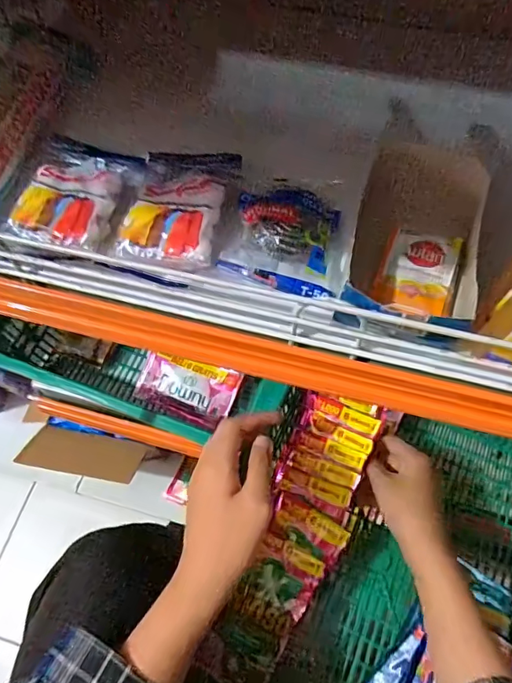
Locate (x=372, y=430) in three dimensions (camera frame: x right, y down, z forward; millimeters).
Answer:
(111, 85, 441)

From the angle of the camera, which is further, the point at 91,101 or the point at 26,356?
the point at 26,356

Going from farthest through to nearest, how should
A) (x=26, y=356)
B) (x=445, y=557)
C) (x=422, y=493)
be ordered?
(x=26, y=356) > (x=422, y=493) > (x=445, y=557)

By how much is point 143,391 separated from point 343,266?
0.888 feet

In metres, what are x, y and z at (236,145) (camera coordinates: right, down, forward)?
(-0.019, -0.187, 0.441)

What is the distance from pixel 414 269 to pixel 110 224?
20.9cm

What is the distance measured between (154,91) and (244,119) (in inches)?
3.31

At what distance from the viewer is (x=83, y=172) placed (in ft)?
1.094

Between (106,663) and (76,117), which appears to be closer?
(106,663)

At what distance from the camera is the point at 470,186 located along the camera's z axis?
388 millimetres

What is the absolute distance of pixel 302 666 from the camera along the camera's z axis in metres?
0.397

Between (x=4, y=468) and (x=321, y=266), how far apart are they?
205.3 centimetres

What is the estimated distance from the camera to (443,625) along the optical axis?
12.83 inches

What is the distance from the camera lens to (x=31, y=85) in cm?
35.6

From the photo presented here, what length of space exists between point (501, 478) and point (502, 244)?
0.256 m

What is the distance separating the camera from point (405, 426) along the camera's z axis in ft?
1.686

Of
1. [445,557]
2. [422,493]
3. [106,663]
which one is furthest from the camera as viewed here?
[422,493]

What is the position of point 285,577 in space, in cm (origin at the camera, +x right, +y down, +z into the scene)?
(2.6, 20.6, 40.4)

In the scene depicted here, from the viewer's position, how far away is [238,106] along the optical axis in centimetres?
43.3

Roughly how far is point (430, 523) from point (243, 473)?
16.4cm

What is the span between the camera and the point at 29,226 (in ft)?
1.021

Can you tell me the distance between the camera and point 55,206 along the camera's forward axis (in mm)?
311

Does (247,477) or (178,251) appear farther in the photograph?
(247,477)
